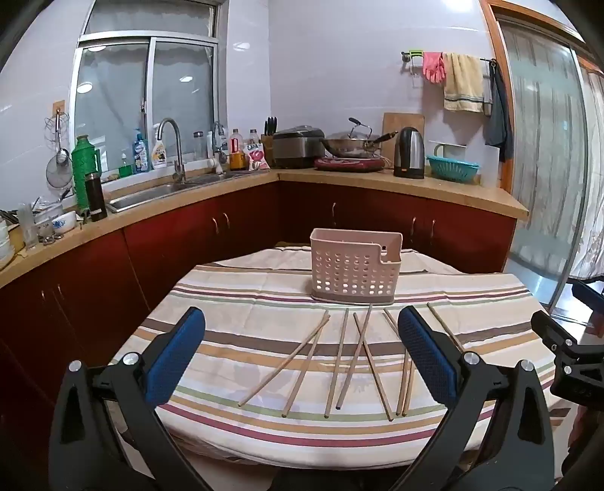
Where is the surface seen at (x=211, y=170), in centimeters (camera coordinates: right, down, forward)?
(-58.7, -47.7, 137.9)

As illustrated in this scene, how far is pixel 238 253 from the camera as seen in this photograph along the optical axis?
1.044 m

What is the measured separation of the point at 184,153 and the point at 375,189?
1281 mm

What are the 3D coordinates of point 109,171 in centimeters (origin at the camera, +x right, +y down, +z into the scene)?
(-109.4, -41.3, 93.5)

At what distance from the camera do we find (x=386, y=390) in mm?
286

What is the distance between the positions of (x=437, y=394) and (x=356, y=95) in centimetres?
160.8

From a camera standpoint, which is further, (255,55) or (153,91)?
(255,55)

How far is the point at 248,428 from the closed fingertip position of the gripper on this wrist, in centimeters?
25.2

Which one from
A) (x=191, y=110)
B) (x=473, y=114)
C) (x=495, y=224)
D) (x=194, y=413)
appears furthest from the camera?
(x=191, y=110)

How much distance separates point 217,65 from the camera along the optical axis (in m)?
1.283

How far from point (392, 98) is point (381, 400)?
1.481 m

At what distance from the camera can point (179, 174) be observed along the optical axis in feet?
3.647

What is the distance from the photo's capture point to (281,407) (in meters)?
0.274

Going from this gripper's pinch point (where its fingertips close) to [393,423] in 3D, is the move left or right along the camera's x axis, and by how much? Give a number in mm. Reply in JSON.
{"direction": "right", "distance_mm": 126}

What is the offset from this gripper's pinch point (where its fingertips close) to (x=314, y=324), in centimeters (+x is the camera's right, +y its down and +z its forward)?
(2.4, 12.1, 30.5)

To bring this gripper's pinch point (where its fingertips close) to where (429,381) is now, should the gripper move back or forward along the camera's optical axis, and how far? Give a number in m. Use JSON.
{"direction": "back", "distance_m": 0.059}

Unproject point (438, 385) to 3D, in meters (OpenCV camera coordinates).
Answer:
(0.052, 0.053, 0.065)

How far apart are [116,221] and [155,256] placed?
0.202 meters

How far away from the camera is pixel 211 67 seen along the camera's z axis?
1298 millimetres

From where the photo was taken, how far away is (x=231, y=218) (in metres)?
0.967

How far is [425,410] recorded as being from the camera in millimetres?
238

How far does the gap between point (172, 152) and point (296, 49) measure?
1225 mm

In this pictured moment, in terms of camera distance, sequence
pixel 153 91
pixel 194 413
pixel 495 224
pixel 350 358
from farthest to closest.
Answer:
pixel 153 91 > pixel 495 224 > pixel 350 358 > pixel 194 413

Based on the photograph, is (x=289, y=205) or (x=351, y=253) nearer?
(x=351, y=253)

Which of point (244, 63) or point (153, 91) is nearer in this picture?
point (153, 91)

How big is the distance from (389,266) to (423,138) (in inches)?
42.85

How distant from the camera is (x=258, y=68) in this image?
1460 millimetres
